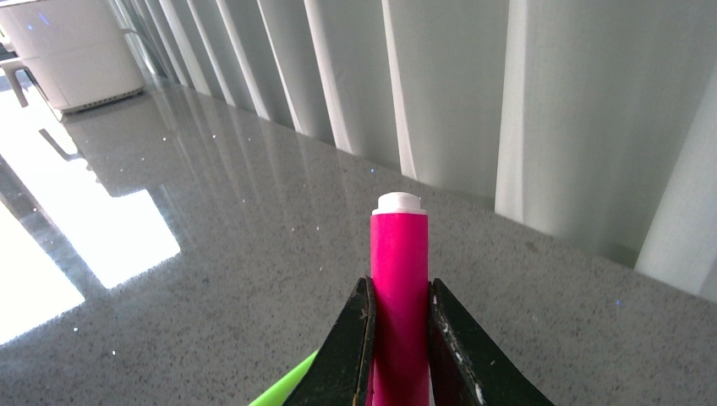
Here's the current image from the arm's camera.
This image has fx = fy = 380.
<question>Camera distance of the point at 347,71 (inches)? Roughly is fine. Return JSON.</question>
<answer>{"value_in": 20}</answer>
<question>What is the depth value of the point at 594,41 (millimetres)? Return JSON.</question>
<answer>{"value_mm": 294}</answer>
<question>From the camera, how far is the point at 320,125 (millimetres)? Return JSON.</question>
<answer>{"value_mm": 665}</answer>
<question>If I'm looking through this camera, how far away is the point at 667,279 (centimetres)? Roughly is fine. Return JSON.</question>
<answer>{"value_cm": 32}</answer>
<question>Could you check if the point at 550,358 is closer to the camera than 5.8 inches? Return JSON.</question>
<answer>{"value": false}</answer>
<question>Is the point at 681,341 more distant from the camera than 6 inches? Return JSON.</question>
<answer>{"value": true}</answer>
